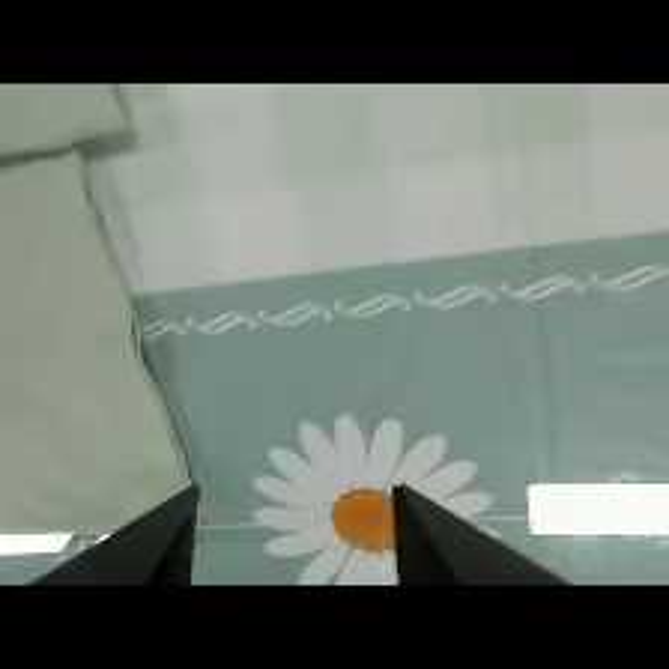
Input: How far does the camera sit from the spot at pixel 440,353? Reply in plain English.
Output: About 31 cm from the camera.
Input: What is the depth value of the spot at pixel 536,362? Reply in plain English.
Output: Approximately 30 cm.
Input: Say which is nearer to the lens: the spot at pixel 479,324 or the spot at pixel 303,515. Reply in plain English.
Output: Going with the spot at pixel 479,324.
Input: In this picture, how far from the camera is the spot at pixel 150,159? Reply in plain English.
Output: Depth: 30 cm.
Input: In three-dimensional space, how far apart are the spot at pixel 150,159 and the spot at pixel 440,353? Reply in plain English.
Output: The distance is about 15 cm.
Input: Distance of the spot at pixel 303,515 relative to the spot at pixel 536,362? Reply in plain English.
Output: ~14 cm
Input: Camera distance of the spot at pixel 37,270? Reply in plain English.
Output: Around 33 cm.
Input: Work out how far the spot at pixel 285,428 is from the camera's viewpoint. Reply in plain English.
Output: 34 cm or so.
